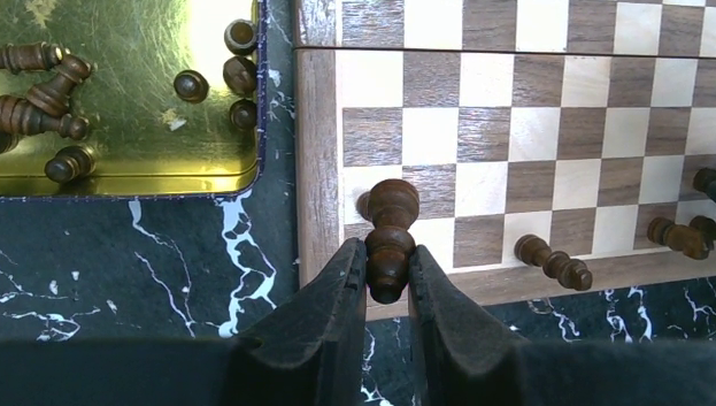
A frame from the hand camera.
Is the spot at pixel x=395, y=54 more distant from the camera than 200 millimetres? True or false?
True.
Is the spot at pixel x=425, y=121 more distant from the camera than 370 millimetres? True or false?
False.
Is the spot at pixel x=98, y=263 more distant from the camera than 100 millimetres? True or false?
True.
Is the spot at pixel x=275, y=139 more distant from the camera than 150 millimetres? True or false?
True.
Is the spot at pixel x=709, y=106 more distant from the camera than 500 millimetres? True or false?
False.
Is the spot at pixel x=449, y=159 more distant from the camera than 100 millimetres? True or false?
True.
